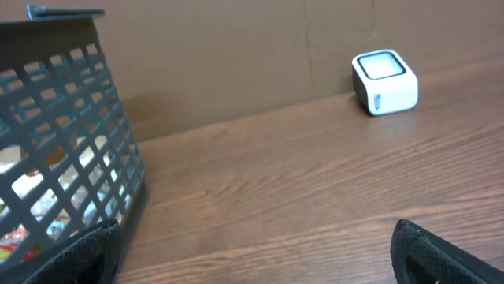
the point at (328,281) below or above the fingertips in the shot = below
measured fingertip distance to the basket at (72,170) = 0.250 m
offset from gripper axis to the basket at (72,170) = left by 0.187 m, down by 0.068 m
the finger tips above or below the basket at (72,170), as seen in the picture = below
